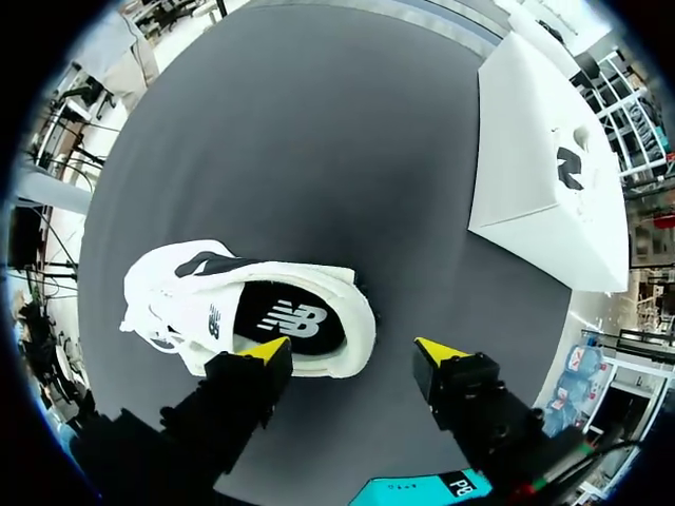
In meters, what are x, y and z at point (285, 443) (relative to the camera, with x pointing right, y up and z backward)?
(-0.092, -0.248, -0.212)

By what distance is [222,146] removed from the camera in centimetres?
22.1

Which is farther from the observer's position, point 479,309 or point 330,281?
point 479,309

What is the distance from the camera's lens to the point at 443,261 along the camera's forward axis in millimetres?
243

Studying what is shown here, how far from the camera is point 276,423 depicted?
0.213 meters

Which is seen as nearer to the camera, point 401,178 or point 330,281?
point 330,281

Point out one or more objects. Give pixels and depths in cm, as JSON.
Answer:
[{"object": "black insole", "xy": [287, 318], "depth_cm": 18.4}]

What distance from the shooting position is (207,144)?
0.718 ft

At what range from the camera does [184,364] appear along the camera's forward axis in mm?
202

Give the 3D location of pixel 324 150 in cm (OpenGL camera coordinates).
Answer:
(-3.4, 12.8, -23.5)

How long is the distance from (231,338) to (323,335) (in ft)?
0.270

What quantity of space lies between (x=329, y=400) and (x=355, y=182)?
25.3 centimetres

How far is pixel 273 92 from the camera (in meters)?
0.232

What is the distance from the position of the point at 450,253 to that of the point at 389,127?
177 millimetres

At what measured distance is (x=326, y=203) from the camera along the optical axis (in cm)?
23.2

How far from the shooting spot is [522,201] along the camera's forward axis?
15.3 cm

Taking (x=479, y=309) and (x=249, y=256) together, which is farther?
(x=479, y=309)

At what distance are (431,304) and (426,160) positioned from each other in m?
0.175
